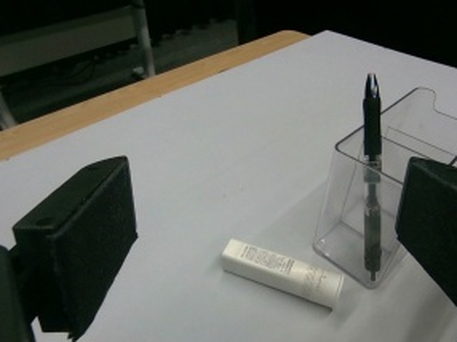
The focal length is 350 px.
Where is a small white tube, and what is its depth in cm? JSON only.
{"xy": [266, 267], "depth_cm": 24.8}
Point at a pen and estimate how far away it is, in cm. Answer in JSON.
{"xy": [371, 93], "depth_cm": 22.7}
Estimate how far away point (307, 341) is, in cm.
23.0
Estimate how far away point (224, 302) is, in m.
0.250
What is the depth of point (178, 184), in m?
0.346
